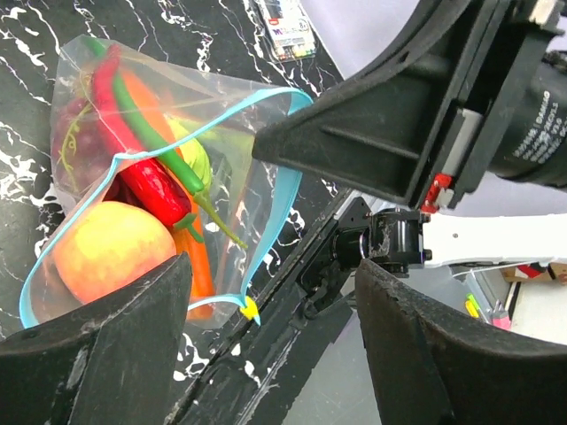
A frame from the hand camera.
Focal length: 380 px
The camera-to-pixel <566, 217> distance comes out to 0.427 metres.
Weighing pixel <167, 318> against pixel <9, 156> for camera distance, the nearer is pixel <167, 318>.
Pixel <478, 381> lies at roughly 0.056 metres from the camera.
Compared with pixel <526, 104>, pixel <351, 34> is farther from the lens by 0.494 metres.
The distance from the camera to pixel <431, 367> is 0.072 metres.
